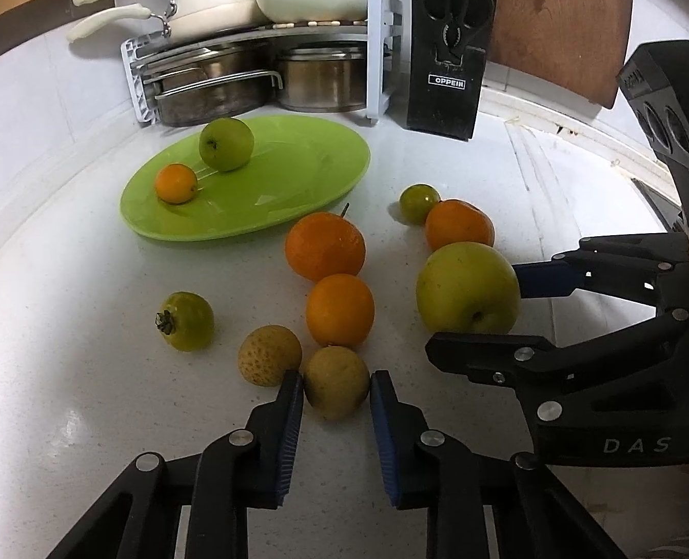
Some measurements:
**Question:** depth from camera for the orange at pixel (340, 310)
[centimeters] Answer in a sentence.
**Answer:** I'd say 13.4 cm.

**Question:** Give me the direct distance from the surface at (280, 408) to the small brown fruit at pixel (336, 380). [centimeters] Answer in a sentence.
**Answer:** They're about 2.8 cm apart.

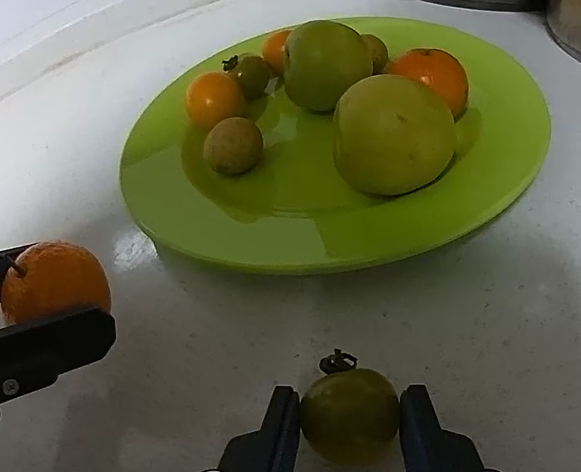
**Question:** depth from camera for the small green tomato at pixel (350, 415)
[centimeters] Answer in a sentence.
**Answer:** I'd say 10.8 cm.

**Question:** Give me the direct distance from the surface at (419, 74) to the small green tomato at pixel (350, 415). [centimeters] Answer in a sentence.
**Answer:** They're about 15.6 cm apart.

